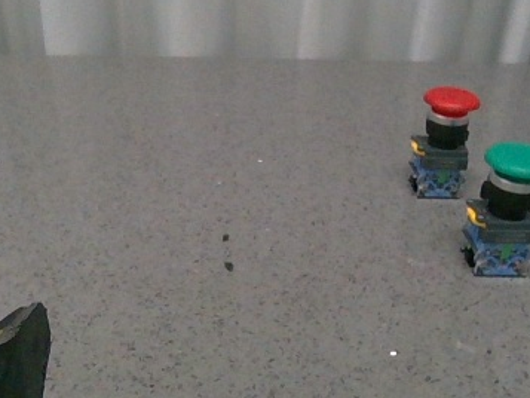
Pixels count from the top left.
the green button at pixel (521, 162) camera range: 32 centimetres
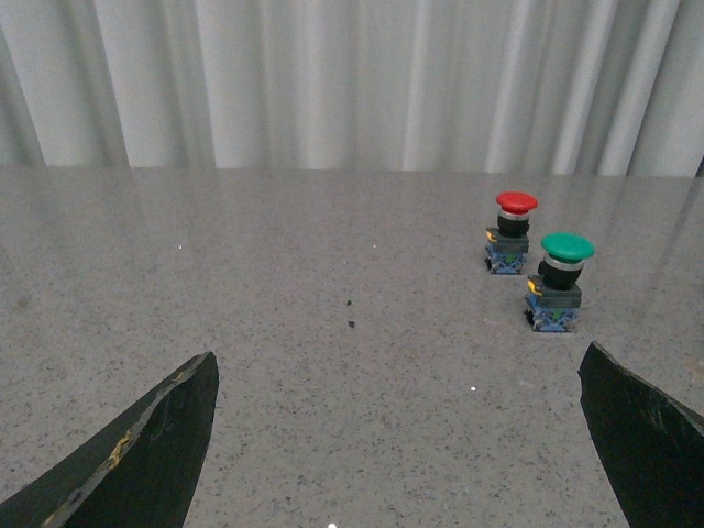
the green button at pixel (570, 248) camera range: 33 centimetres
